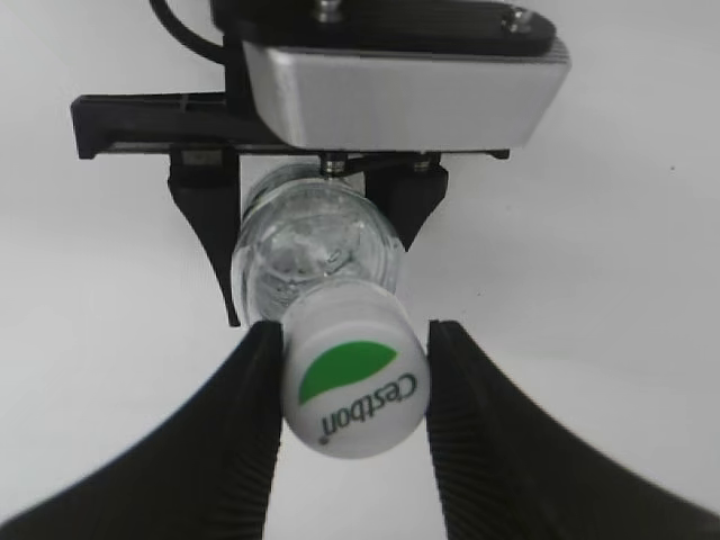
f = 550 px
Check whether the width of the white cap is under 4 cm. Yes
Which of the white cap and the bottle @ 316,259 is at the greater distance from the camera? bottle
